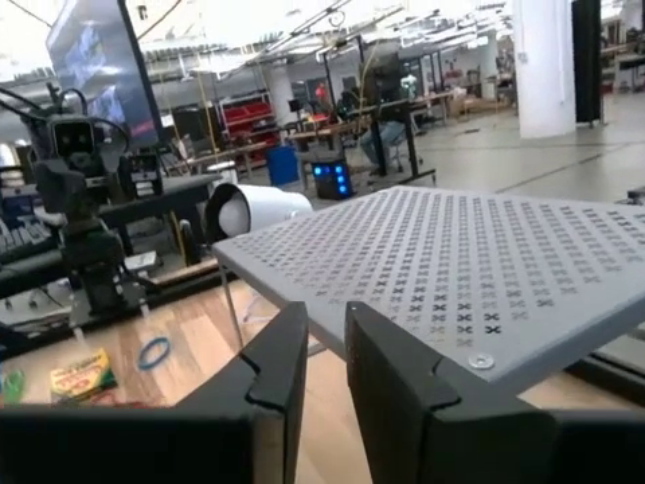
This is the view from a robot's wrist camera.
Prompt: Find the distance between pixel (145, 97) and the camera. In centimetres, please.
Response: Approximately 94.2 centimetres

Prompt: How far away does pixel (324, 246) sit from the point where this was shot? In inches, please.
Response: Approximately 14.0 inches

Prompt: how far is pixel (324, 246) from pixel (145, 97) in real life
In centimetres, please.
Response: Approximately 78.0 centimetres

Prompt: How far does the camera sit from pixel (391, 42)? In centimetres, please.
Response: Approximately 492.4 centimetres

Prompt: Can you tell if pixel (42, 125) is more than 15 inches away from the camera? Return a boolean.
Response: True

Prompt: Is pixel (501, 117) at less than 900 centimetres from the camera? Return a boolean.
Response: True

